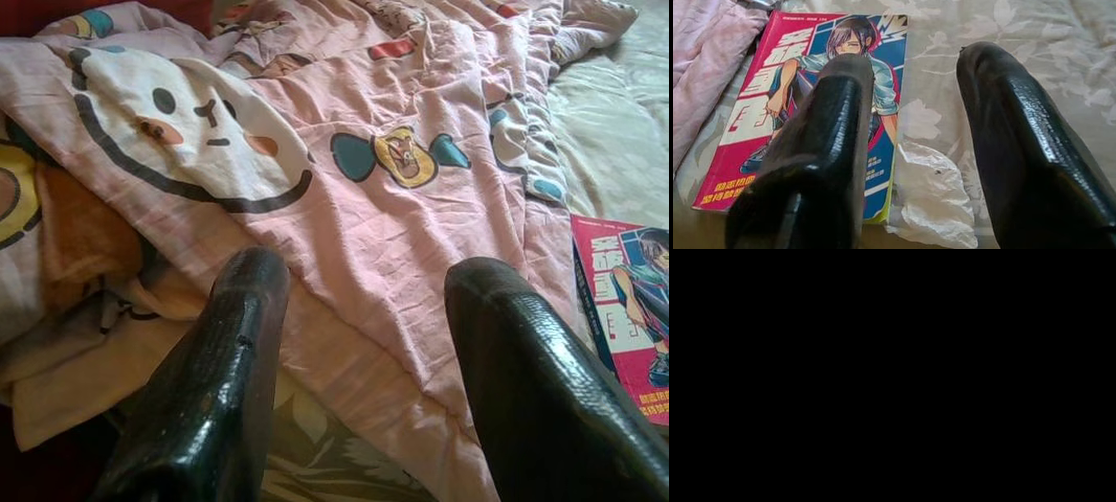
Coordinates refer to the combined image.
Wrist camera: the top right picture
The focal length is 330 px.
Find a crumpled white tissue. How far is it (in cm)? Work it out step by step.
Pixel: (933, 199)
Endpoints: (931, 243), (943, 154)
Size in pixels = √((943 − 931)² + (243 − 154)²) = 90 px
Physical size ≈ 6.4 cm
Depth = focal length × physical size / size in pixels = 330 × 6.4 / 90 = 23.5 cm
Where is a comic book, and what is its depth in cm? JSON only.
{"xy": [779, 91], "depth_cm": 28.8}
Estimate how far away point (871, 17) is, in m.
0.334
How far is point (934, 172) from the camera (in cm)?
24.7
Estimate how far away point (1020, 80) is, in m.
0.070
